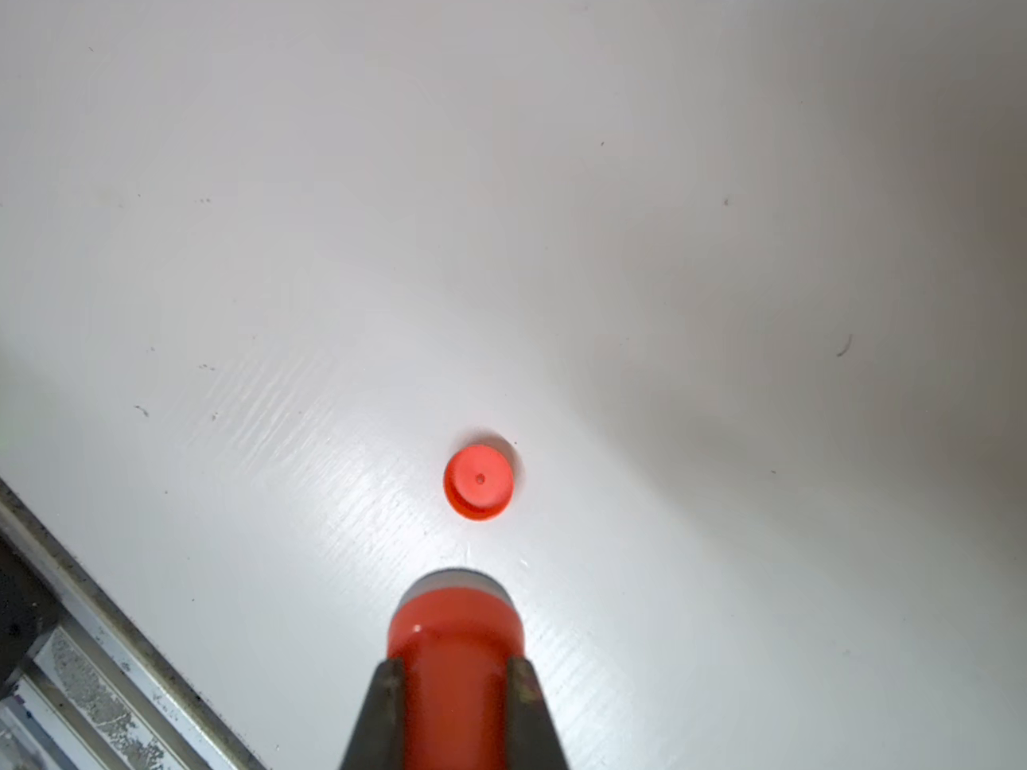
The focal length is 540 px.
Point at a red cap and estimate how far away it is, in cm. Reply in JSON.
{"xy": [480, 478], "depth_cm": 20.7}
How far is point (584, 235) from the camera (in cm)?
20.2
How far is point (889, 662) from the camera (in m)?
0.19
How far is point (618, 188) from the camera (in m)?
0.20
